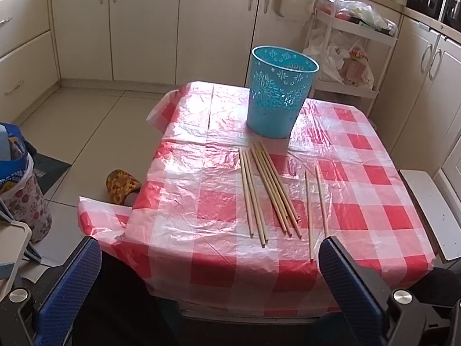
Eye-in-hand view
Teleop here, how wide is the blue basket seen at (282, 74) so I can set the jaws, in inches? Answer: Close to 4.4 in.
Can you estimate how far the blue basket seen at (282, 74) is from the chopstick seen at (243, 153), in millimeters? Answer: Roughly 158 mm.
